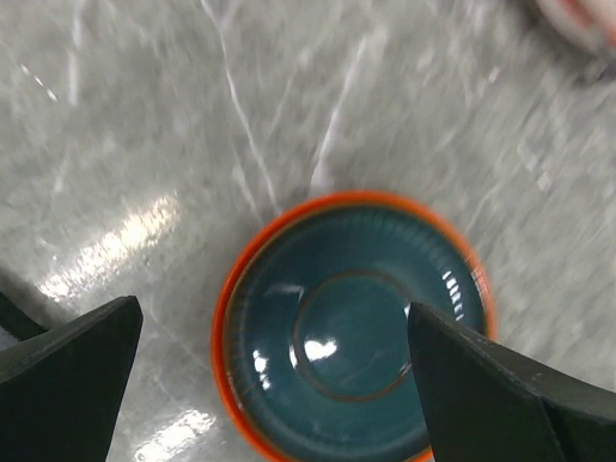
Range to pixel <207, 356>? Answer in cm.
About 24.0 centimeters.

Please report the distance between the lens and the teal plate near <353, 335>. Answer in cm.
Approximately 24.7 centimeters.

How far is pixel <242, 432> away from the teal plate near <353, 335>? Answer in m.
That's roughly 0.075 meters.

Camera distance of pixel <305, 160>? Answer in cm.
About 25.3 centimeters.

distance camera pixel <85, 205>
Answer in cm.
Maybe 22.9 centimeters.

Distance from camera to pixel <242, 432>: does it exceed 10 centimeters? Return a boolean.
True

